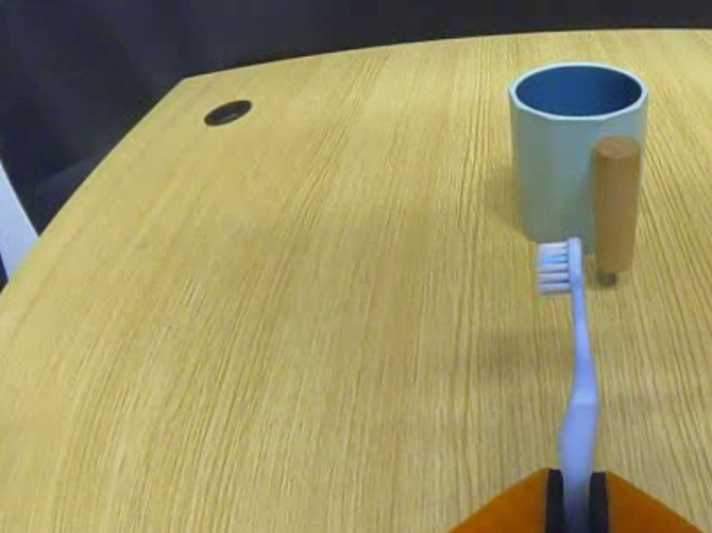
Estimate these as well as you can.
What distance separates the point at (688, 353) from the camera?
I'd say 256 millimeters.
What distance separates the point at (400, 498) from the camera?
I'd say 250 millimeters.
What distance separates the point at (497, 447) from the camera?
I'd say 255 millimeters.
